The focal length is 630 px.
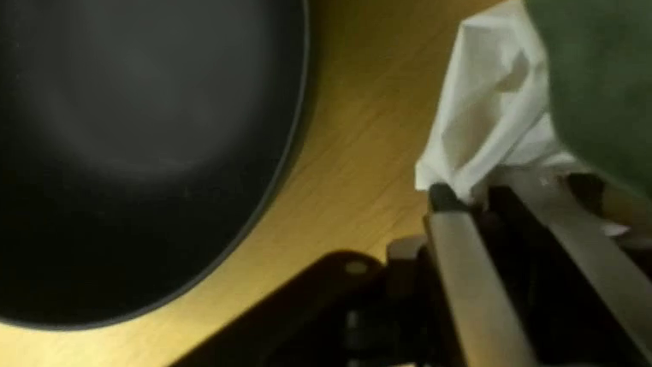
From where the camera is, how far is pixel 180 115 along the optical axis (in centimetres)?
24.3

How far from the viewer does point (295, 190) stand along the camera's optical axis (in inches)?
9.28

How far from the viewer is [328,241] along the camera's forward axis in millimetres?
235

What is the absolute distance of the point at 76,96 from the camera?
0.26 metres

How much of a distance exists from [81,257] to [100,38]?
8.5 centimetres

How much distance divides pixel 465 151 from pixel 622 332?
6.3 centimetres

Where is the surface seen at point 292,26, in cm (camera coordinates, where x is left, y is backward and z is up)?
(1.2, -21.4, 5.4)

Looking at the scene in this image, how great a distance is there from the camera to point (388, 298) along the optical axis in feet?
0.40

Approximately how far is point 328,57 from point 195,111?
56mm

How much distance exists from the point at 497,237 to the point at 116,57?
17.0 centimetres

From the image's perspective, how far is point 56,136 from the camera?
25.7 centimetres

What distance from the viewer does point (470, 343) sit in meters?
0.09

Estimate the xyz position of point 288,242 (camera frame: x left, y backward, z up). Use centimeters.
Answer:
(1.4, -24.0, -2.2)

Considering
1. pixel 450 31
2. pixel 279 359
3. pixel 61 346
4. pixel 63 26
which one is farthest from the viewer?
pixel 61 346

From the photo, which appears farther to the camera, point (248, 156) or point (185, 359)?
point (248, 156)

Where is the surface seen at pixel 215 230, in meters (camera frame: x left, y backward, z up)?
(0.037, -0.212, -0.015)

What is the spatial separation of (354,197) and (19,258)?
11.7cm

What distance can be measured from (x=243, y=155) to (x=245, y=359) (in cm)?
14.3

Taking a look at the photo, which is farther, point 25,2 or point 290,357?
point 25,2

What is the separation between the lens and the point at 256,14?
0.744 feet

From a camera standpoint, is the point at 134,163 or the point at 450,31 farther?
the point at 134,163

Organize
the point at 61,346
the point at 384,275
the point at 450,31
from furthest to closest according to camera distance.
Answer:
the point at 61,346 > the point at 450,31 > the point at 384,275

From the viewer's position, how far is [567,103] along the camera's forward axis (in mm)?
118
